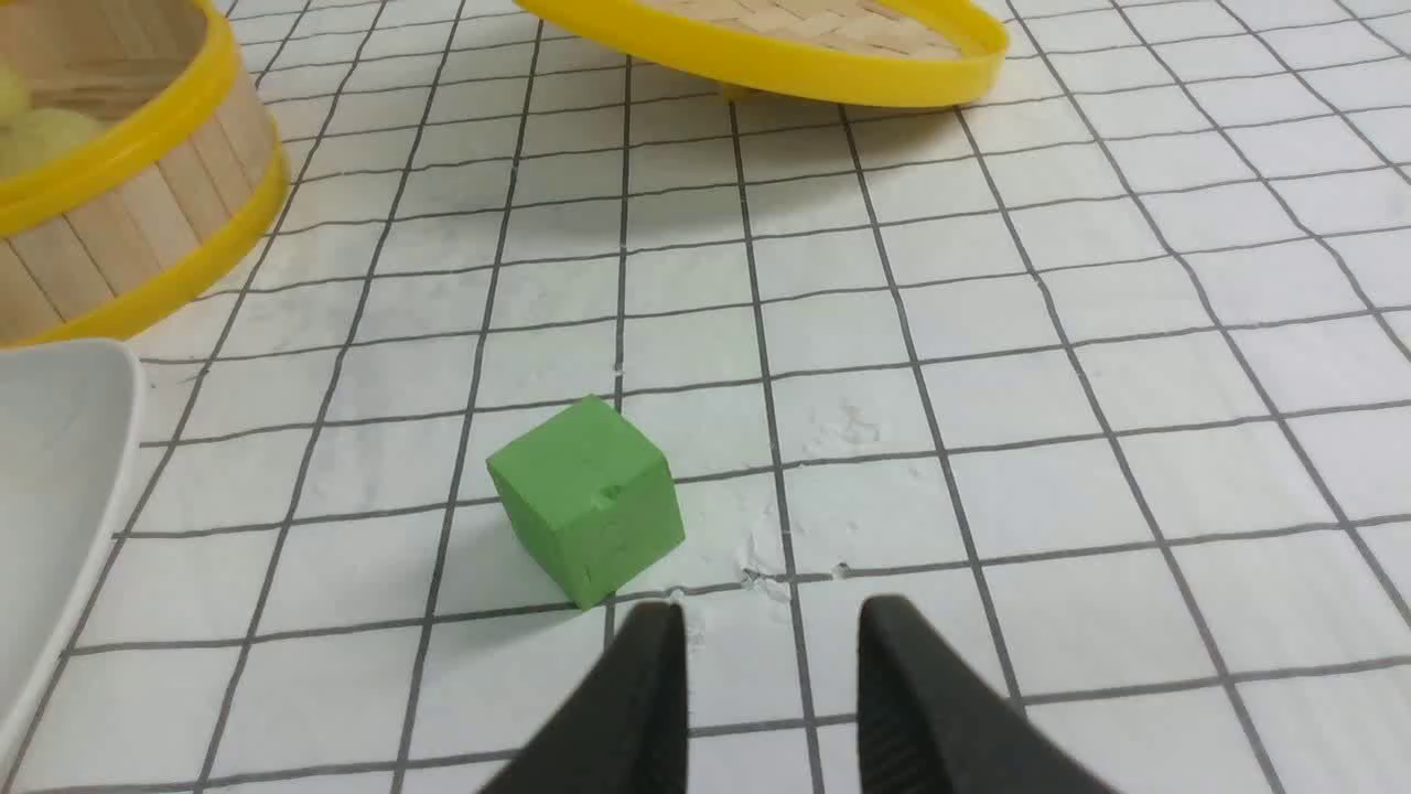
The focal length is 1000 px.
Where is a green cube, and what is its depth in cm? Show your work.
Pixel: (586, 500)
Edge pixels: (538, 425), (644, 569)
Size in pixels = √((644 − 538)² + (569 − 425)²) = 179 px
True size ≈ 4.5 cm
Depth = focal length × true size ÷ size in pixels = 1000 × 4.5 ÷ 179 = 25.1 cm
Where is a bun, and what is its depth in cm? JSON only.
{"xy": [43, 133], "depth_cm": 37.3}
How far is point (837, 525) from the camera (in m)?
0.262
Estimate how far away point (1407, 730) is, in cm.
20.7
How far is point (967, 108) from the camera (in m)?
0.418
